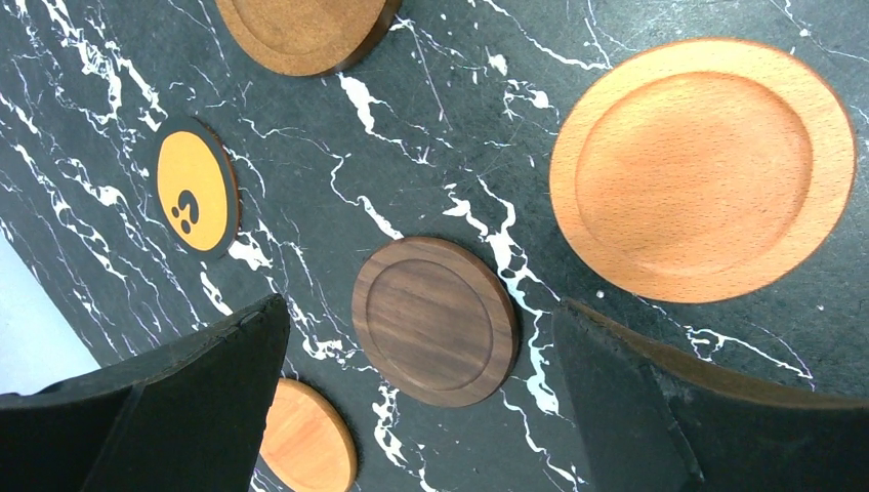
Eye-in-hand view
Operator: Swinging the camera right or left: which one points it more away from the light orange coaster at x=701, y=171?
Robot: left
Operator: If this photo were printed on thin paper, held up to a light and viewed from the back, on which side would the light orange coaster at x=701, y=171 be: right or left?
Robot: left
